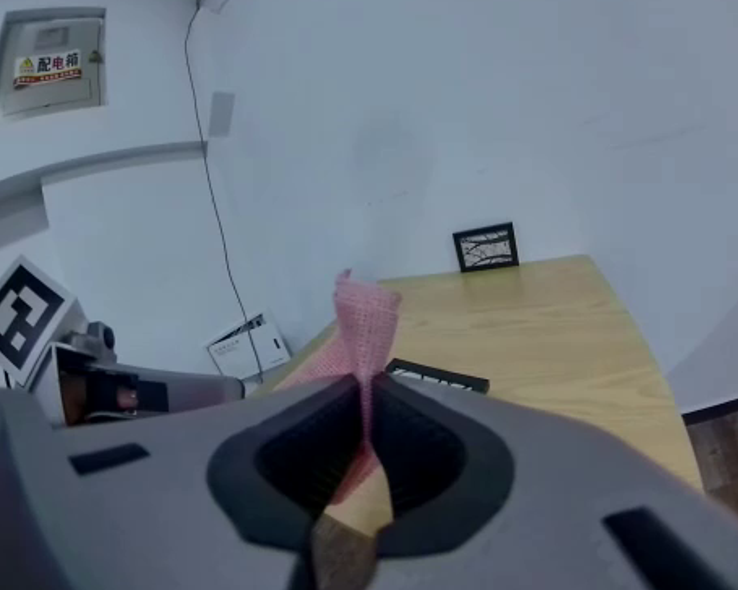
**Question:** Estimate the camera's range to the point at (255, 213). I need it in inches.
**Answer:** 37.8 in

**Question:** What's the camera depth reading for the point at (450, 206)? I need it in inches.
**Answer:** 22.3 in

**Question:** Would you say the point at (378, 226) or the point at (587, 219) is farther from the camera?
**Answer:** the point at (378, 226)

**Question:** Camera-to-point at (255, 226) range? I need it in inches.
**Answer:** 39.3 in

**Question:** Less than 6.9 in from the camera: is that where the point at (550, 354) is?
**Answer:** no

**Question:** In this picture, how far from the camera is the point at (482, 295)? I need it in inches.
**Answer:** 19.2 in

